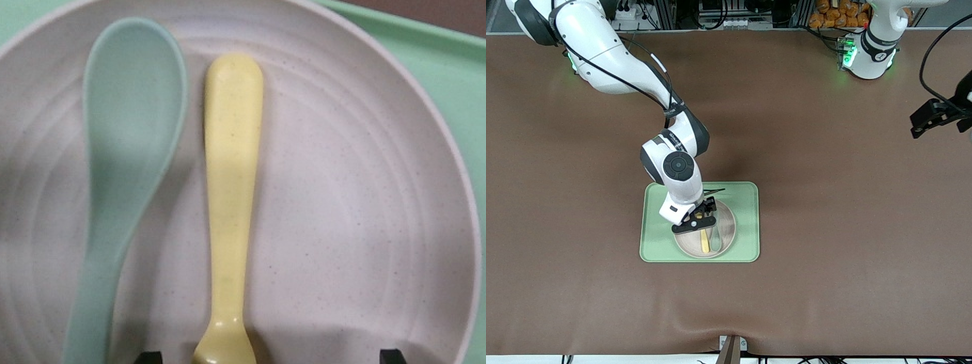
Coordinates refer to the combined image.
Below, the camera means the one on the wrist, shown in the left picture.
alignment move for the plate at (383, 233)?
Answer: Right: 45 mm, up: 51 mm.
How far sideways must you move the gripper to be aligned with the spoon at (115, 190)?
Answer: Left: 58 mm.
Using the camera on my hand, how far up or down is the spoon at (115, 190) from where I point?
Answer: Up: 69 mm.
